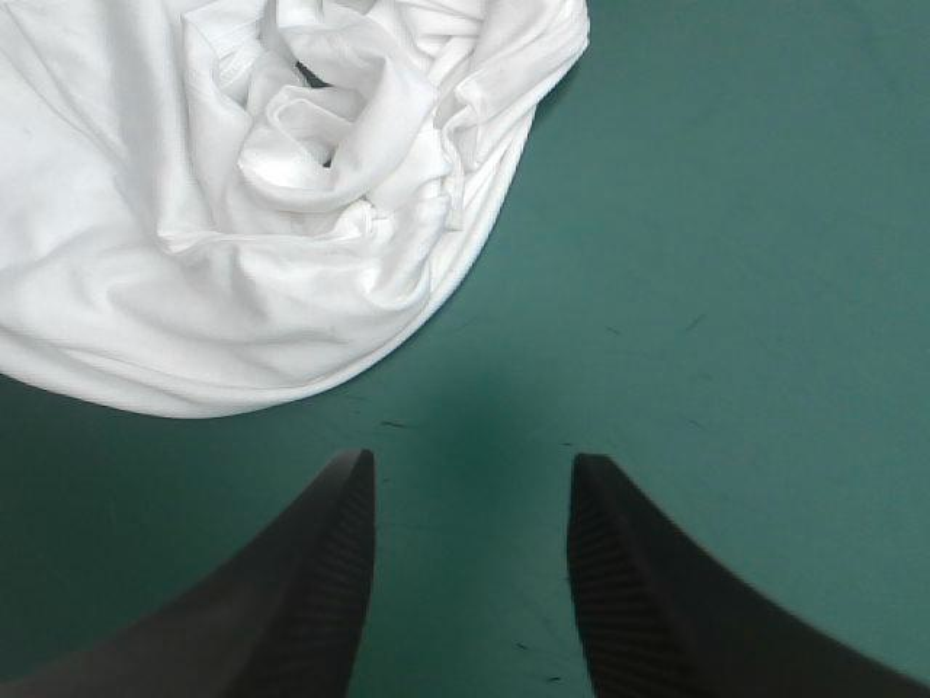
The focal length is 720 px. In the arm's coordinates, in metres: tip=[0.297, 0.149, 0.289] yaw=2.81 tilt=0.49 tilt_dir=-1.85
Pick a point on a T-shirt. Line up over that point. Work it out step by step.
T-shirt: at (262, 202)
Spot straight below the gripper: (475, 441)
Error right in the image ≈ -0.090 m
Error up in the image ≈ 0.097 m
Image right, in the arm's axes = (cos(yaw), sin(yaw)) = (cos(2.81), sin(2.81)) = (-0.946, 0.326)
Image up, in the arm's axes = (-sin(yaw), cos(yaw)) = (-0.326, -0.946)
Move = error right · image right + error up · image up = -0.090 · (-0.946, 0.326) + 0.097 · (-0.326, -0.946) = (0.054, -0.121) m
New position = tip + move = (0.297, 0.149) + (0.054, -0.121) = (0.351, 0.028) m
Length of the move = √(0.054² + (-0.121)²) = 0.133 m
Lined up before the move (within 0.02 m)? 0.133 ≥ 0.02, so no
